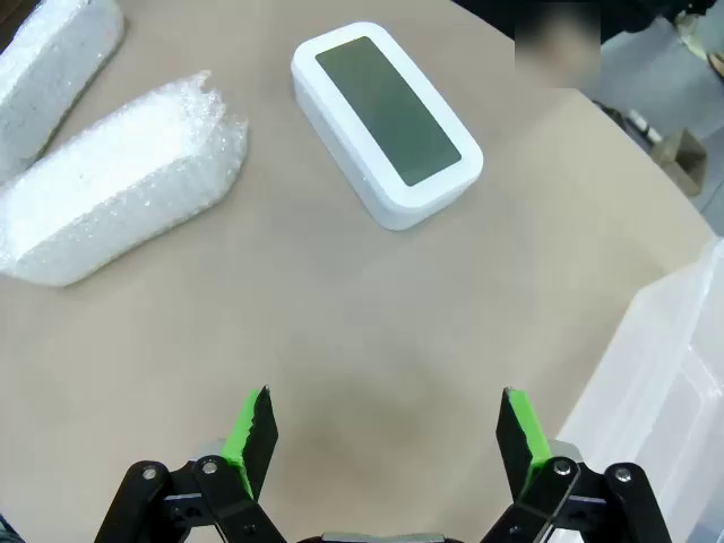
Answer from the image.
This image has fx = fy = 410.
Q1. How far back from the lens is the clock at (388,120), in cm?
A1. roughly 22.8 cm

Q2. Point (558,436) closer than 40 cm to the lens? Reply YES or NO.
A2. YES

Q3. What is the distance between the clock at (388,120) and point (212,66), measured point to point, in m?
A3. roughly 0.159 m

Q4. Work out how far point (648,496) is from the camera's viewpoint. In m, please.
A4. roughly 0.070 m

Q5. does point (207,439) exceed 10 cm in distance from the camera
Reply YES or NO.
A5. YES

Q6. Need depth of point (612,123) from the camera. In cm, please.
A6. roughly 30.5 cm

